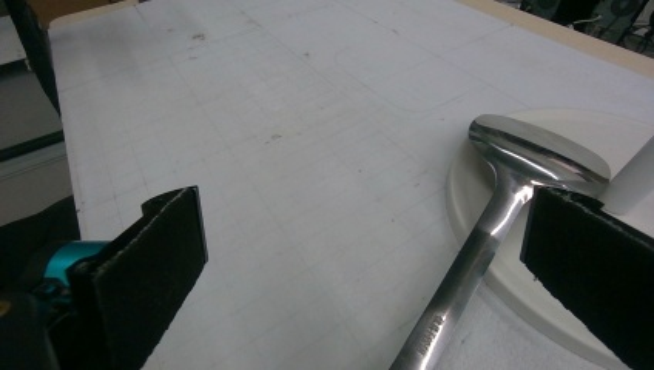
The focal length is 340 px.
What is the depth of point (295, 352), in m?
0.180
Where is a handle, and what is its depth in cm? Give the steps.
Position in the image: (428, 341)
Edges: (449, 270), (477, 286)
Apparent size = √((477 - 449)² + (286 - 270)²) = 32 px
Physical size ≈ 1.7 cm
Distance from the camera = focal length · physical size / apparent size = 340 · 1.7 / 32 = 18.1 cm
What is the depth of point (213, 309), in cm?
19.8
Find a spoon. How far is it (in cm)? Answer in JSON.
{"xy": [532, 158], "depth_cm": 21.7}
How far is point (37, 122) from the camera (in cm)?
138.1
